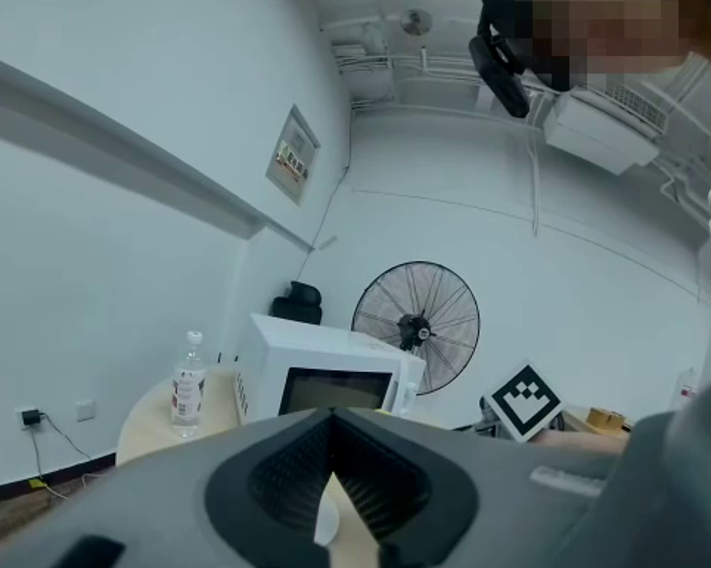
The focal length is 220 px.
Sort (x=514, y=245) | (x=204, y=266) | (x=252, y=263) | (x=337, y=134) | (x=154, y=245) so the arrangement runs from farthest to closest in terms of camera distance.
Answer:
1. (x=337, y=134)
2. (x=514, y=245)
3. (x=252, y=263)
4. (x=204, y=266)
5. (x=154, y=245)

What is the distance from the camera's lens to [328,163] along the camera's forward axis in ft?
5.909

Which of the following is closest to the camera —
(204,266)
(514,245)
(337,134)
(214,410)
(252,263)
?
(214,410)

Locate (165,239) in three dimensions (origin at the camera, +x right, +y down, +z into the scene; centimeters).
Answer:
(-84.9, -22.0, 79.7)

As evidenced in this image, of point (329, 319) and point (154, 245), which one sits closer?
point (154, 245)

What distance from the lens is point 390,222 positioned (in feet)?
6.188

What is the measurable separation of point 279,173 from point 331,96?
0.945 metres

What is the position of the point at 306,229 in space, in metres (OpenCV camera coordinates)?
(-0.385, -0.438, 1.720)

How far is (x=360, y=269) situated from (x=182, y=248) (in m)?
1.320

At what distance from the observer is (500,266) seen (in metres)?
1.658

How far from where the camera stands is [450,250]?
1.754 metres

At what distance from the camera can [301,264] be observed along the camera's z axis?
1862mm

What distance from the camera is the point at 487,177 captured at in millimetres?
1760

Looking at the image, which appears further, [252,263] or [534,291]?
[534,291]

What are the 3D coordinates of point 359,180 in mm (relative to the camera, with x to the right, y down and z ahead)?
(47, -963, 2004)

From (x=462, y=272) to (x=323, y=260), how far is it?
1.155 metres

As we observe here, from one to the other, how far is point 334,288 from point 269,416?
155.8 centimetres

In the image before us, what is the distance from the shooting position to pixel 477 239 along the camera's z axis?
5.647 feet

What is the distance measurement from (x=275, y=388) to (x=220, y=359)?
46.17 inches

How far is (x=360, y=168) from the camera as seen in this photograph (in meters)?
2.015

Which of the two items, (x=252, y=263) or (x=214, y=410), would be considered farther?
(x=252, y=263)

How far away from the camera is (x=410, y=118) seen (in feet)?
6.408

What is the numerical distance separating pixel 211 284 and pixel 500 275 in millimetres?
2041
